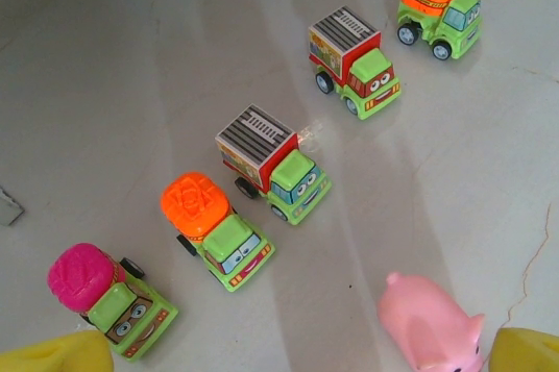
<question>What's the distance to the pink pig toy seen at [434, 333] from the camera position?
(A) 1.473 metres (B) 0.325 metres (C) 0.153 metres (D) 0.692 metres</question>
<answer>(C) 0.153 metres</answer>
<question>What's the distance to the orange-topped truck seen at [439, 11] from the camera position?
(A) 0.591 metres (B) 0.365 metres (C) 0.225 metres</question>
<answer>(C) 0.225 metres</answer>
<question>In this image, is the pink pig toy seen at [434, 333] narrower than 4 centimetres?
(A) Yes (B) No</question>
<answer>(A) Yes</answer>
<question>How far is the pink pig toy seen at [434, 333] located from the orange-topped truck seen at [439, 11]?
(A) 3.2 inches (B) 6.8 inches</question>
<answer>(B) 6.8 inches</answer>
